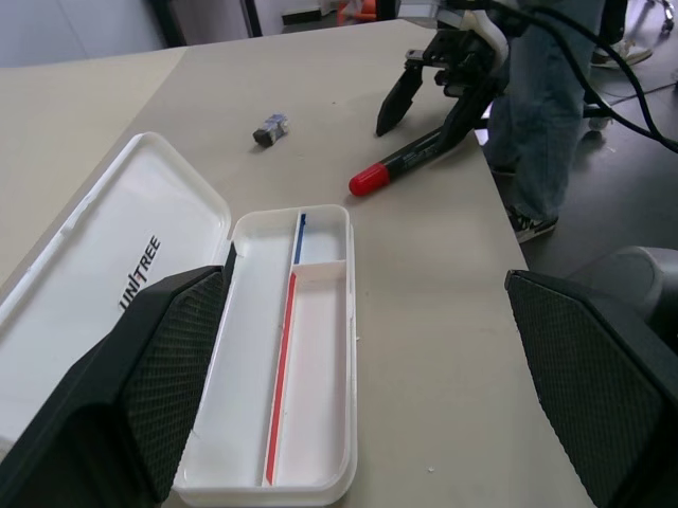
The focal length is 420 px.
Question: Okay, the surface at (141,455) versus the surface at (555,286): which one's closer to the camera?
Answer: surface at (141,455)

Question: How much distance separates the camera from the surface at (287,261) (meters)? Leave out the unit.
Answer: 0.291

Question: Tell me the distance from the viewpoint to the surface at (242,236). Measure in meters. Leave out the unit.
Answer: 0.311

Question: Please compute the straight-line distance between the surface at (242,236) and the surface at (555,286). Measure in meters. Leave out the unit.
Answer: 0.256

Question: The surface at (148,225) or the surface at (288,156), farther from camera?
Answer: surface at (288,156)

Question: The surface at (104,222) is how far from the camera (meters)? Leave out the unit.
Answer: 0.198

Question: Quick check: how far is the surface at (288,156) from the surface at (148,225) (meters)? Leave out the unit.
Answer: 0.193

